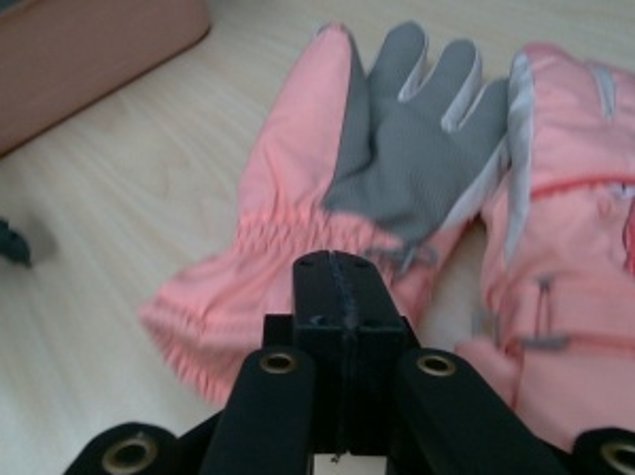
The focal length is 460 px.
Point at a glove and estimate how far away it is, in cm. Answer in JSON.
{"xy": [370, 177], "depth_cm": 17.7}
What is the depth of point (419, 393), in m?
0.063
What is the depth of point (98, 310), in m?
0.217
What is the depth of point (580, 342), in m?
0.121
